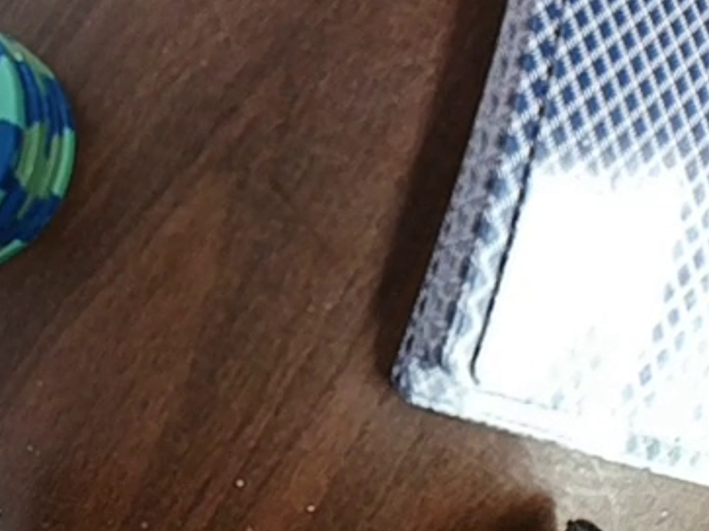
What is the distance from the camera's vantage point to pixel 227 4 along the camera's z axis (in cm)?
10.4

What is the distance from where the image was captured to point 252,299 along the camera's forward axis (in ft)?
0.338

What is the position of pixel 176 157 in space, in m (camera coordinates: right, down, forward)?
(-0.029, -0.018, 0.103)

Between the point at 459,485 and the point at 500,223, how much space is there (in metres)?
0.045

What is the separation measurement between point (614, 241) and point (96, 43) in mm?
89

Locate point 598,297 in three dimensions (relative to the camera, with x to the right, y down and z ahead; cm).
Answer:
(3.4, 0.5, 8.8)

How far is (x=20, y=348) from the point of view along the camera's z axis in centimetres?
10.1

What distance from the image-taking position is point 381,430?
10.3cm

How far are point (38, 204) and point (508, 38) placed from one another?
78 mm

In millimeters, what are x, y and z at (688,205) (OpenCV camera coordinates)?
(50, -8, 89)

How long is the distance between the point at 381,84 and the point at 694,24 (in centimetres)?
5.3

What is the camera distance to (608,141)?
89mm

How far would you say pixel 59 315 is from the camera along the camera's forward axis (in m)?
0.101

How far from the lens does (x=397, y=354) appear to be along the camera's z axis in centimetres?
10.4

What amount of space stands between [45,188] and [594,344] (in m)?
0.084

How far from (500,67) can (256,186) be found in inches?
1.71

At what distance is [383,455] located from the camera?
10.3 cm

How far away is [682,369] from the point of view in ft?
0.289
